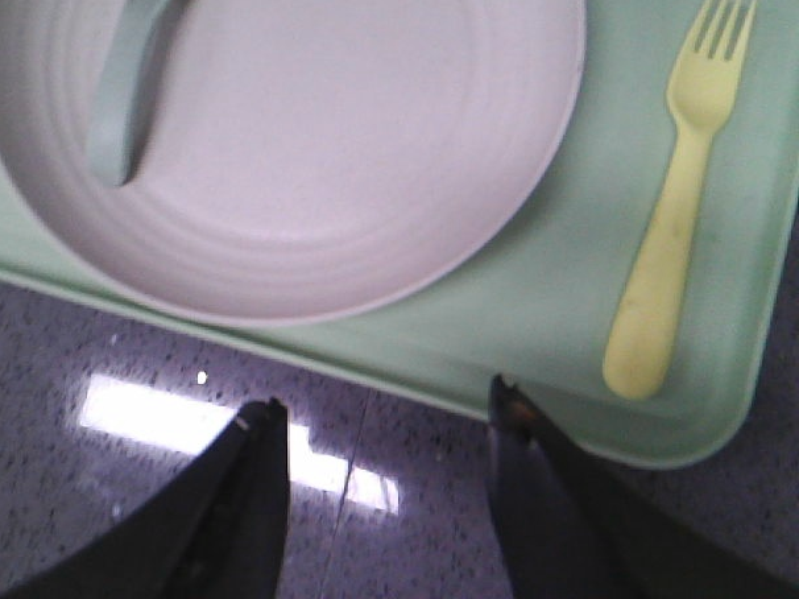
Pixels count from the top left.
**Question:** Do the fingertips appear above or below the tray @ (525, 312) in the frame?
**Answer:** Below.

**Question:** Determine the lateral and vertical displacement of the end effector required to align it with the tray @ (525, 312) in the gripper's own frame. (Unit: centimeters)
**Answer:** Right by 5.5 cm; down by 3.3 cm.

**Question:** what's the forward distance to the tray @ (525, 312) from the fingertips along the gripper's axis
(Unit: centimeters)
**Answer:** 13.1 cm.

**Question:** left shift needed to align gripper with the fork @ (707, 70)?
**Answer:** No.

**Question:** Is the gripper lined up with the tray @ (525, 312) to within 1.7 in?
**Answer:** No.

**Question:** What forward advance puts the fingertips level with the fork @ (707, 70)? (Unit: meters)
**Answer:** 0.167 m.

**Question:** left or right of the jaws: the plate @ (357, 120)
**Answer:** Left.

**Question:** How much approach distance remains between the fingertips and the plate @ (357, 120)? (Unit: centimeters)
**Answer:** 17.0 cm.

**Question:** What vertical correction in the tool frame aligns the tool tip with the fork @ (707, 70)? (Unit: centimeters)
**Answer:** Up by 5.3 cm.

